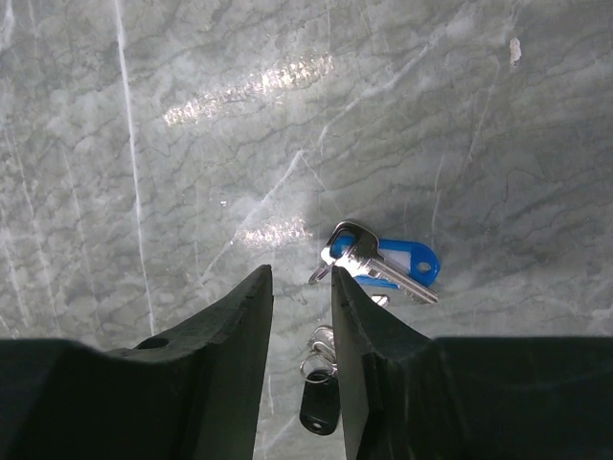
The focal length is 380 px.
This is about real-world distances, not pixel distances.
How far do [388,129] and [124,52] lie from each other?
118mm

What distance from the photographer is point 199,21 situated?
147 millimetres

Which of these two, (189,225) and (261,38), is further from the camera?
(189,225)

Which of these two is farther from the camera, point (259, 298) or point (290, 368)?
point (290, 368)

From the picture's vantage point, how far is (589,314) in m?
0.150

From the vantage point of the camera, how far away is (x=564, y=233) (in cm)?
14.1

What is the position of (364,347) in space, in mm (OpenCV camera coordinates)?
(10, 23, 72)

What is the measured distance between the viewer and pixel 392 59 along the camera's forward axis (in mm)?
134

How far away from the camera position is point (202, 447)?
0.070m

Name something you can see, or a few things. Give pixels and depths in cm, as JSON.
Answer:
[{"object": "black-headed key", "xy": [321, 403], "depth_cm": 20.5}, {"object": "blue-headed key", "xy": [397, 264], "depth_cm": 16.3}, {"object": "table", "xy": [144, 115], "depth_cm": 17.0}]

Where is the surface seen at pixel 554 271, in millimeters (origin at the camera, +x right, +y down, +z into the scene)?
(95, 17, 147)

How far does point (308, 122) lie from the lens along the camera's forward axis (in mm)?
151

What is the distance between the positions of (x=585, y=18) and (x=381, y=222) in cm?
9.4

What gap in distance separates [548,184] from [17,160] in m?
0.256

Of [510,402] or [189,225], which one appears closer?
[510,402]

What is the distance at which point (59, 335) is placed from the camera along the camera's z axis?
25.4 cm

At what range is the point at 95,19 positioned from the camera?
15.9 cm

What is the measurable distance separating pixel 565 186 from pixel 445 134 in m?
0.046
